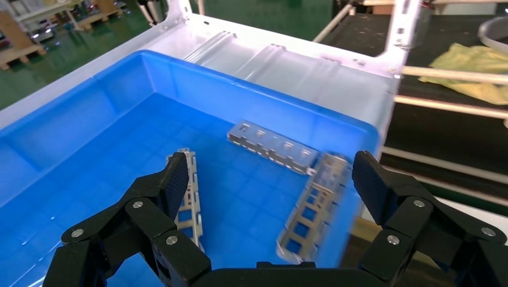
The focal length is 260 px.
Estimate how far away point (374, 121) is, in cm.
37.5
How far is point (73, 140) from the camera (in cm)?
34.1
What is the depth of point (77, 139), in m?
0.34
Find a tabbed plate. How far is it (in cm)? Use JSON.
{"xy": [273, 147], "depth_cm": 32.6}
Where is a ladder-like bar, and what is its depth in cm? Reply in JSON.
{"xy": [311, 206], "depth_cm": 27.6}
